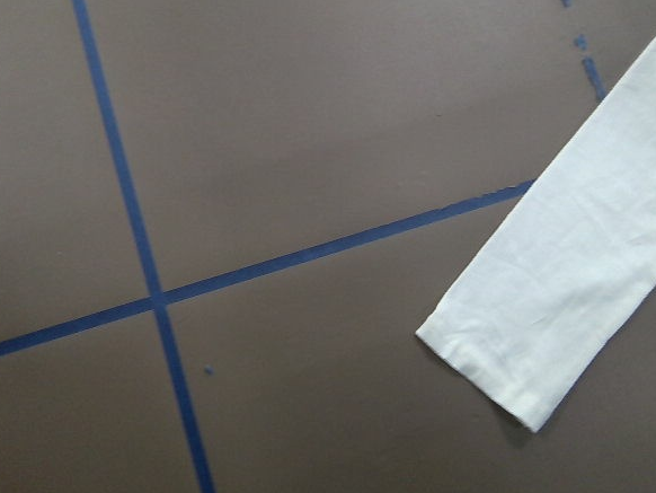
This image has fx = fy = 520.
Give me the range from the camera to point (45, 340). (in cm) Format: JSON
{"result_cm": 35.1}
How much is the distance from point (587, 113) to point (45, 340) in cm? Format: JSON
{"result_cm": 45.1}
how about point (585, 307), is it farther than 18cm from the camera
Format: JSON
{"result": true}
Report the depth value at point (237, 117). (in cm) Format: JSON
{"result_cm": 39.6}
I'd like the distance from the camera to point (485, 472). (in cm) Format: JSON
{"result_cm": 37.7}
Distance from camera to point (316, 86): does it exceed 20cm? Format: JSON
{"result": true}
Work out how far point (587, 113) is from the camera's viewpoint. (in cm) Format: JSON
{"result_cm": 43.8}
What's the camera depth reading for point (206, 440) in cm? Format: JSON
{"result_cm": 35.5}
